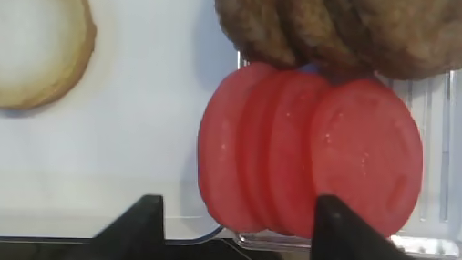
need to line the fingers up with the thin red tomato slice at 289,175, which way, left or right?
=> Right!
Would the hand remain short of the thin red tomato slice at 289,175 following a 2 in forward move along its axis?
=> Yes
